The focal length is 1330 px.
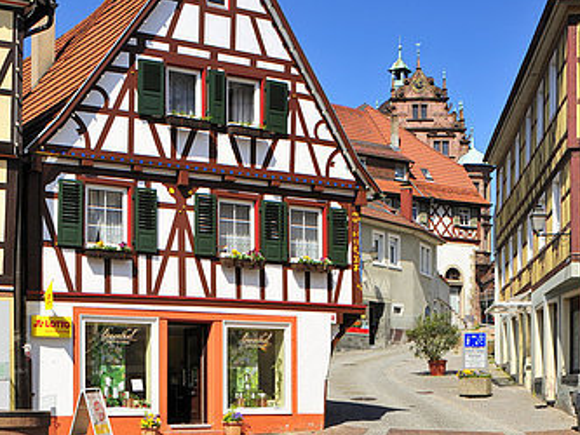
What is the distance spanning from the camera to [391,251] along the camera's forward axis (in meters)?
61.8

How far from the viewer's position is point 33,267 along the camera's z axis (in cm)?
2570

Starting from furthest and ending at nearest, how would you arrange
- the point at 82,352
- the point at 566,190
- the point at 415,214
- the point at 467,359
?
the point at 415,214 → the point at 467,359 → the point at 566,190 → the point at 82,352

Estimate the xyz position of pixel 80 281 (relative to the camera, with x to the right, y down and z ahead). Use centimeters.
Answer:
(-416, 127, 2642)

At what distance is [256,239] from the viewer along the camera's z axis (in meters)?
29.0

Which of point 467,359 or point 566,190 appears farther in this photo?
point 467,359

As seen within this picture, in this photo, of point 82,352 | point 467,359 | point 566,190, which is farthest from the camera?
point 467,359

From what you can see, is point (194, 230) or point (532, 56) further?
point (532, 56)

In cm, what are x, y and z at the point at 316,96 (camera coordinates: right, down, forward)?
(59, -275, 3021)

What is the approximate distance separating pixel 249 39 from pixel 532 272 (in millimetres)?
15544

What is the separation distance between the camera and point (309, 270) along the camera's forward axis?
97.6ft

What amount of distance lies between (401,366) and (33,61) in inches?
958

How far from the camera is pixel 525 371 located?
144 feet

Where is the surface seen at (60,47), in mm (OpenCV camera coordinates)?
(-5698, -4208, 32722)

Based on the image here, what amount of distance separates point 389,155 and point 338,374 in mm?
24821

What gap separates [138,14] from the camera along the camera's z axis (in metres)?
27.3

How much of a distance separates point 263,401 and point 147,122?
21.7 ft

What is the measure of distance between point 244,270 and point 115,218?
127 inches

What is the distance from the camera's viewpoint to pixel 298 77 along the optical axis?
29980mm

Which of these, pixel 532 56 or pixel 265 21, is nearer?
pixel 265 21

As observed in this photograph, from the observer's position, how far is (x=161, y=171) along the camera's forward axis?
27.6 m

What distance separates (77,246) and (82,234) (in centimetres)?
27

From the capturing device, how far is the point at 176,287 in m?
27.8
